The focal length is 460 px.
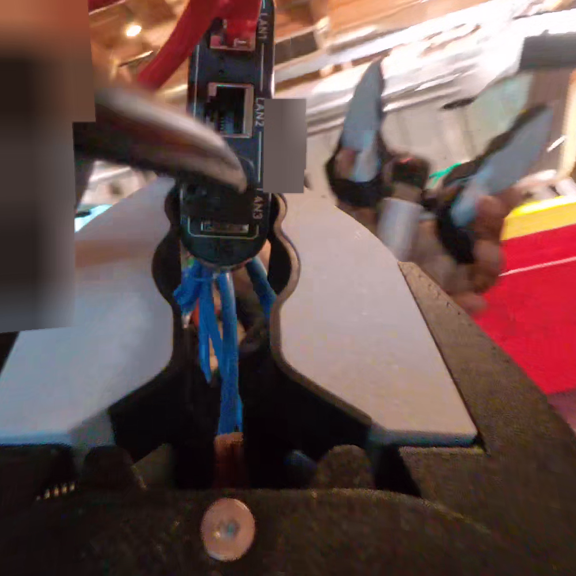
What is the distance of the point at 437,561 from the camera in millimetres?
56

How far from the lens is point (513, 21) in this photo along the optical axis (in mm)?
866

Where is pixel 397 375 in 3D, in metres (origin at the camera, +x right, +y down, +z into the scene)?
(0.016, 0.012, 0.078)

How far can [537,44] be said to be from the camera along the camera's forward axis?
2.816 ft

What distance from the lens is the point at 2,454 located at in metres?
0.061

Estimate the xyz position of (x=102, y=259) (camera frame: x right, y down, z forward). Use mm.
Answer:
(-38, -7, 90)

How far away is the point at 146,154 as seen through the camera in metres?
0.066

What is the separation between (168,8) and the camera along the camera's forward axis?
13.839 feet

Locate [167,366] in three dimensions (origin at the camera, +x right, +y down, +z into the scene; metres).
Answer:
(-0.019, 0.011, 0.073)

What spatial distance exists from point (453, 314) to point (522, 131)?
22.4 cm

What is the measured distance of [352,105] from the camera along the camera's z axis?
27.4 centimetres

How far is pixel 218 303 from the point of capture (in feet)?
0.464

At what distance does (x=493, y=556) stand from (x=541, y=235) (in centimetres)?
59.8

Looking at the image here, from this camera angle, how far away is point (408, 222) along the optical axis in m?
0.312
